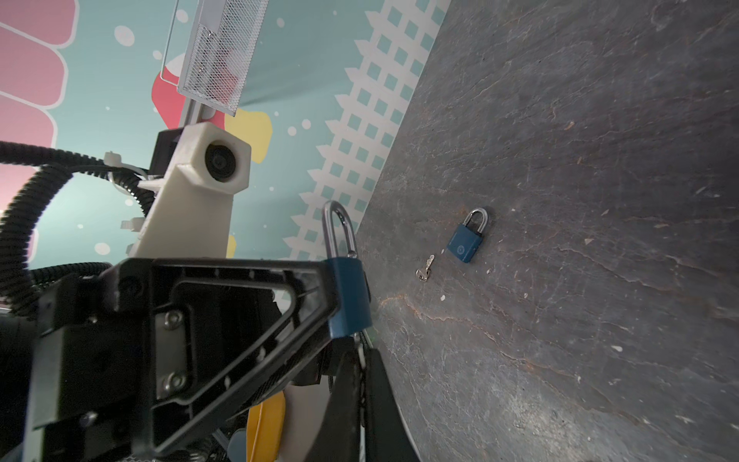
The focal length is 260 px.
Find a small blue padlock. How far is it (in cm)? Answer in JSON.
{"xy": [465, 241], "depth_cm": 31.3}
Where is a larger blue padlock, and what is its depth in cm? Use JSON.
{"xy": [352, 318], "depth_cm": 8.9}
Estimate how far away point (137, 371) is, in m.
0.09
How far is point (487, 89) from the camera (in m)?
0.38
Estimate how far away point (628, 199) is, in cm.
19.9
